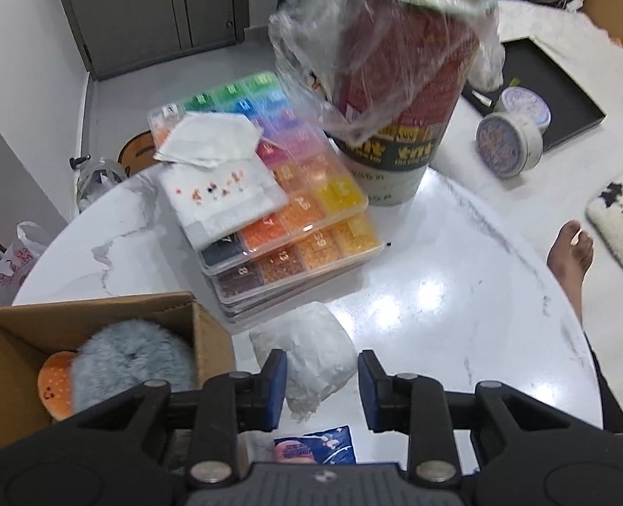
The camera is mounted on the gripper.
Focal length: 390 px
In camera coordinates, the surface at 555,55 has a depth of 99.7 centimeters.
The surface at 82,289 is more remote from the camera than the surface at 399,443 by 4.4 centimeters.
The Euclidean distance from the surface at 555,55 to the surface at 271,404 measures 143.4 centimeters.
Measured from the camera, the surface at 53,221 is 93.7 centimeters away.
